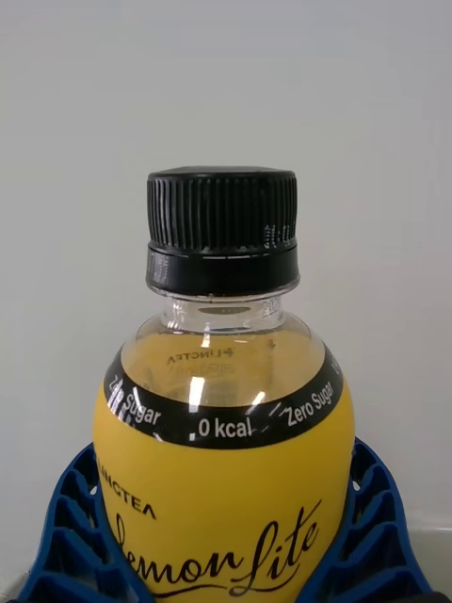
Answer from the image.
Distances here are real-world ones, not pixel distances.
Euclidean the spot at (46, 402)–the spot at (135, 265) - 167 millimeters
the spot at (46, 402) distance to camera - 331 millimeters
the spot at (64, 362) z-depth - 306 millimeters
the spot at (20, 58) to the spot at (64, 362) dist - 218 millimeters
